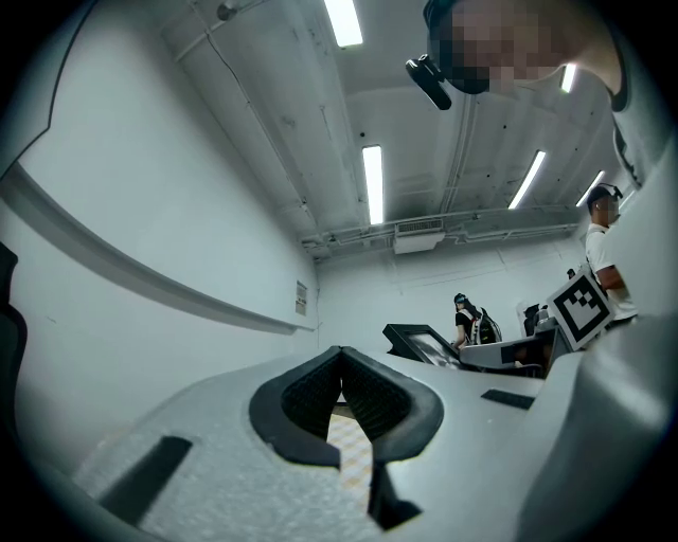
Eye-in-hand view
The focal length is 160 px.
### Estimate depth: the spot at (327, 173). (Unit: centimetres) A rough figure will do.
The depth is 209 cm.

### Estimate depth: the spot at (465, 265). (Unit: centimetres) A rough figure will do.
The depth is 297 cm.

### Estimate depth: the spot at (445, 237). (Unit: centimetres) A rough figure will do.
The depth is 290 cm.

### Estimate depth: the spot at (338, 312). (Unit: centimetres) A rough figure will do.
The depth is 318 cm.

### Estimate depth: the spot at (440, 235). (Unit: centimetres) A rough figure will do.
The depth is 273 cm.

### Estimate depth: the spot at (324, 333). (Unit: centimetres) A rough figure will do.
The depth is 305 cm.

